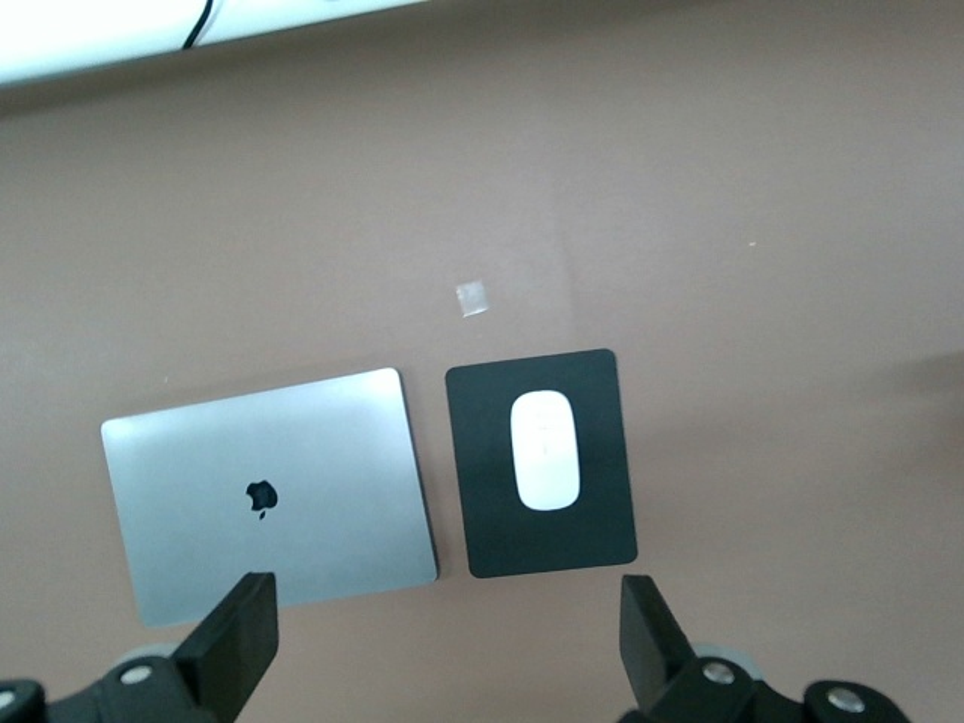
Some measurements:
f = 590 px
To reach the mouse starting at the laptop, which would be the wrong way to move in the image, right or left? left
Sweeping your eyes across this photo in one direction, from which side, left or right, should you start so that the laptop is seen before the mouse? left
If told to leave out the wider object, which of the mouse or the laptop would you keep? the mouse
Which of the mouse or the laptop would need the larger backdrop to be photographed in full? the laptop
